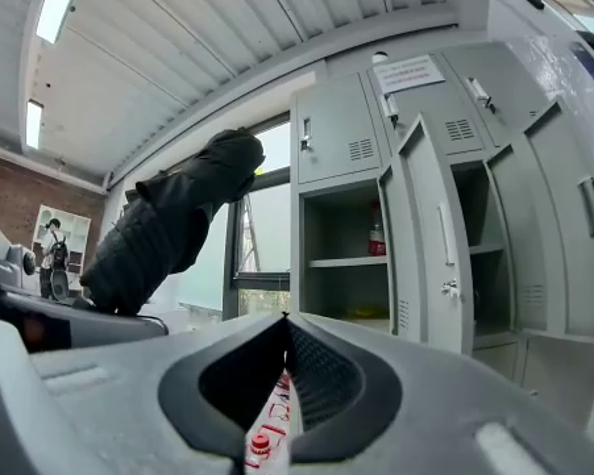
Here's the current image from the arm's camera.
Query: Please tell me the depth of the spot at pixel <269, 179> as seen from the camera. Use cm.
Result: 162.4
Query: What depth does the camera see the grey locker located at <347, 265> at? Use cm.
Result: 56.9
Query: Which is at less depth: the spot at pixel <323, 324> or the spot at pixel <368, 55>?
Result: spot at pixel <323, 324>
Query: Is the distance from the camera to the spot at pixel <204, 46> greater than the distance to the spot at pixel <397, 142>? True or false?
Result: True.
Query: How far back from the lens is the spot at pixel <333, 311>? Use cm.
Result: 81.2
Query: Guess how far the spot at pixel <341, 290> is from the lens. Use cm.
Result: 90.4
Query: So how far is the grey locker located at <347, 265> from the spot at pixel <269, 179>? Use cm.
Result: 125.7
